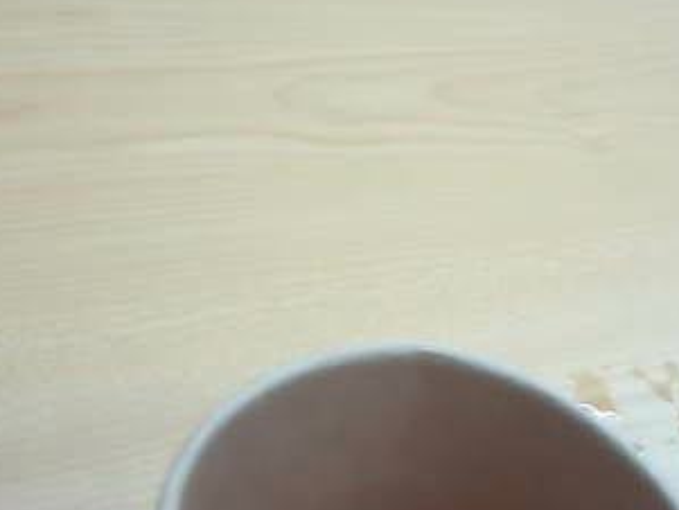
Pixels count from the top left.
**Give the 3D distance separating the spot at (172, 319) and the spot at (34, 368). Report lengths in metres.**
0.038

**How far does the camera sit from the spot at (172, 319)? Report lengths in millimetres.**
275

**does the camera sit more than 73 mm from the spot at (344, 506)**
Yep.

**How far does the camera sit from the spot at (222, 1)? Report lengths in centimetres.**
41.1

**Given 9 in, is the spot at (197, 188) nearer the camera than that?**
Nope.

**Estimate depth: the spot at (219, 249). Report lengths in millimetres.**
300

